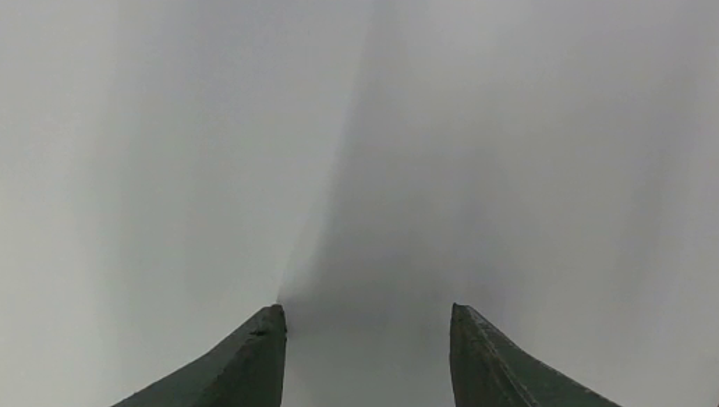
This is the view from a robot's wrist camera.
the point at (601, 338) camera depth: 164 millimetres
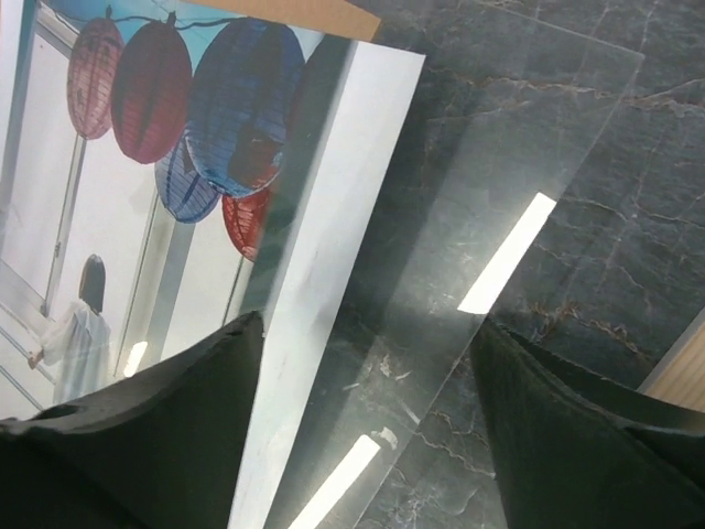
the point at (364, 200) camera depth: 154 millimetres
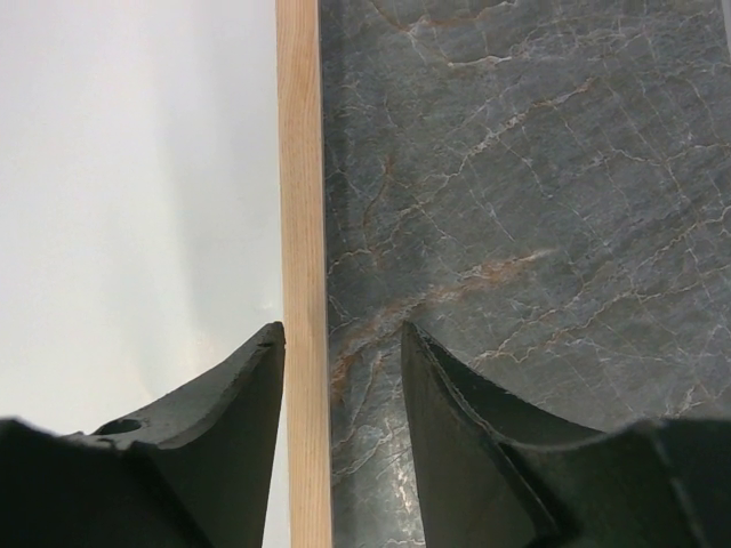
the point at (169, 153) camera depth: 193 millimetres
